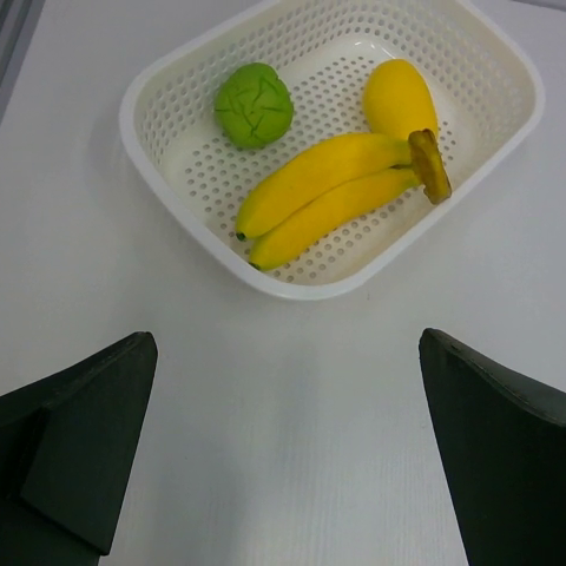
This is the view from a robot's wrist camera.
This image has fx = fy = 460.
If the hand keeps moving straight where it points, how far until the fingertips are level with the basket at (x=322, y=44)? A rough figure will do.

0.43 meters.

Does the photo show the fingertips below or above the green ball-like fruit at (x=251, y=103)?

Below.

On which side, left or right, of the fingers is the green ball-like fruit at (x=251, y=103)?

Left.

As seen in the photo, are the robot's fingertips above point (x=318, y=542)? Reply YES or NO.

YES.

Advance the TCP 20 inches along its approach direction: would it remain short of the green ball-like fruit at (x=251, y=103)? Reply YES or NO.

NO.

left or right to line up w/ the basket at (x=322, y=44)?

Right.

